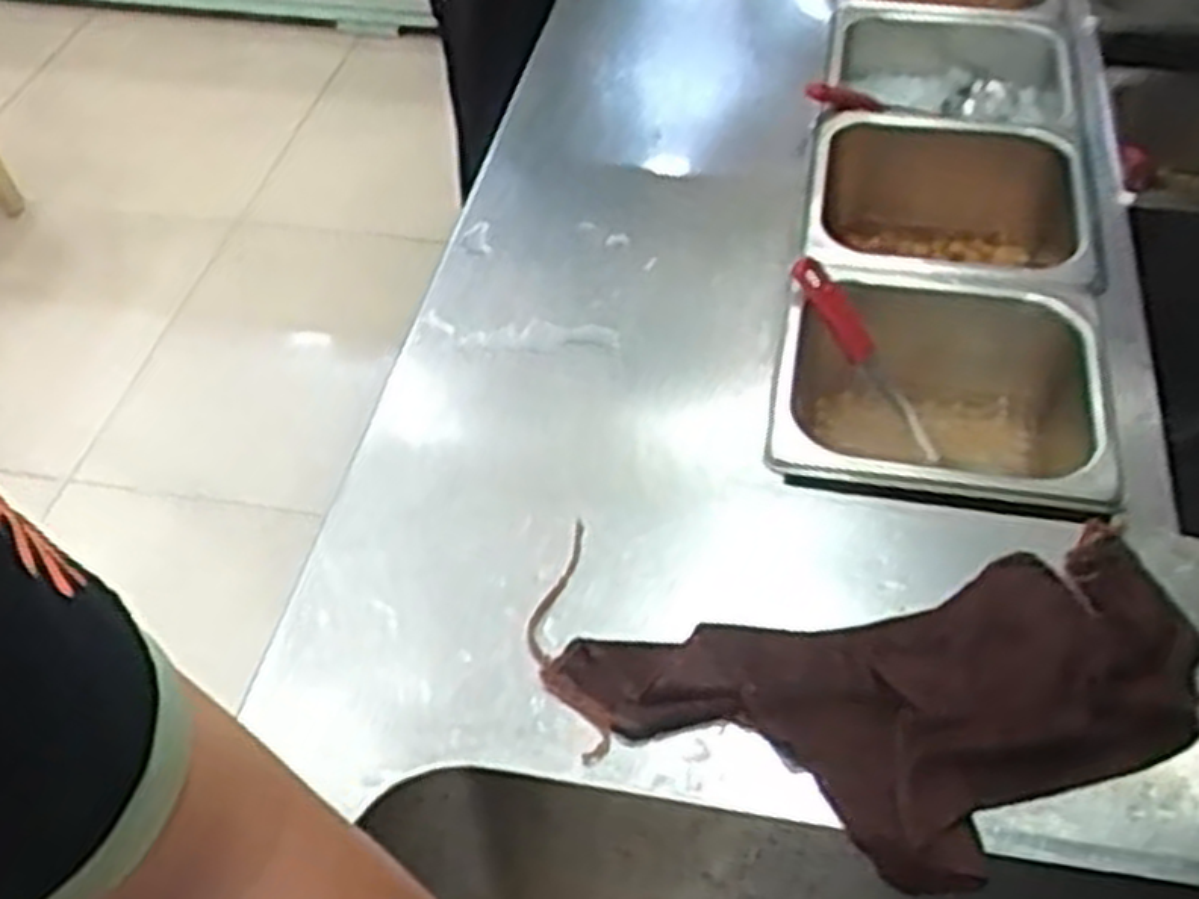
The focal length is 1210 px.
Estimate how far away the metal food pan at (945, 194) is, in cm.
75.8
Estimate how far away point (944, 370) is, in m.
0.612
